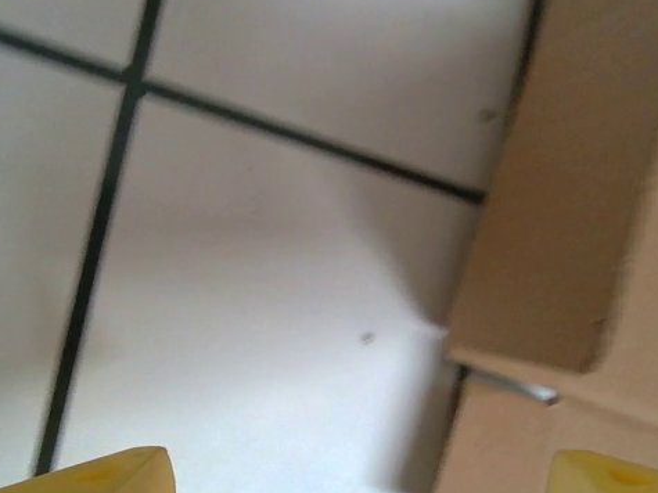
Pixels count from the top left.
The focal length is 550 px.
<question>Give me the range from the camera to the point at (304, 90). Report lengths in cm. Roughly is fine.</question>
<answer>Maybe 13 cm.</answer>
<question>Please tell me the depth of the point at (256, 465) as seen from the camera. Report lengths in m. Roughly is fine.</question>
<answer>It's roughly 0.13 m from the lens.</answer>
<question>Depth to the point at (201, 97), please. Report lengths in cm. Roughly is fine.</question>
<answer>Roughly 13 cm from the viewpoint.</answer>
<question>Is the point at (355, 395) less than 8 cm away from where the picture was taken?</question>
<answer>no</answer>
